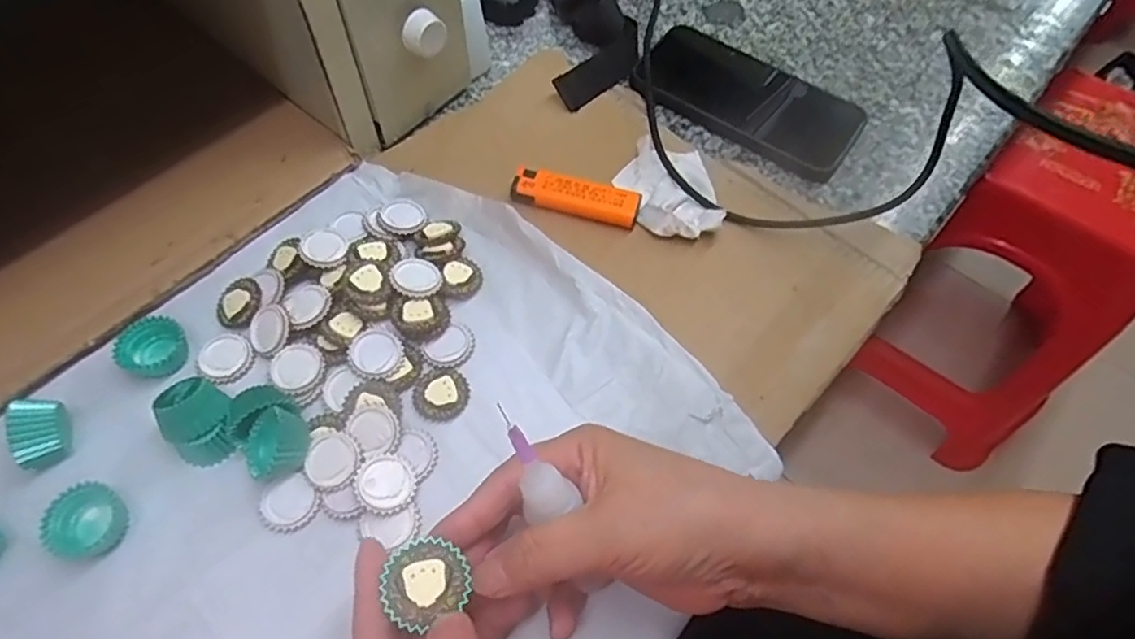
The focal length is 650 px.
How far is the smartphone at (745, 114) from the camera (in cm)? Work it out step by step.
Opposite edges: (651, 54), (851, 148)
Real span parallel to the image plane: about 16.3 cm
Span in the image = sqrt((851 - 651)^2 + (148 - 54)^2) = 221 px
Depth = focal length * real span / span in the image = 650 * 16.3 / 221 = 47.9 cm
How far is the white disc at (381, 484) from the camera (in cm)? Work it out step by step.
Opposite edges: (353, 484), (416, 484)
Real span parallel to the image plane: about 3.0 cm
Span in the image = 416 - 353 = 63 px
Depth = focal length * real span / span in the image = 650 * 3.0 / 63 = 31.0 cm
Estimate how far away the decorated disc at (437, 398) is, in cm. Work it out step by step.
Opposite edges: (412, 395), (469, 395)
Real span parallel to the image plane: about 3.0 cm
Span in the image = 469 - 412 = 57 px
Depth = focal length * real span / span in the image = 650 * 3.0 / 57 = 34.2 cm
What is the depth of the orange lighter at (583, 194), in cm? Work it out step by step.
Opposite edges: (512, 181), (637, 211)
Real span parallel to the image plane: about 8.0 cm
Span in the image = sqrt((637 - 512)^2 + (211 - 181)^2) = 129 px
Depth = focal length * real span / span in the image = 650 * 8.0 / 129 = 40.3 cm
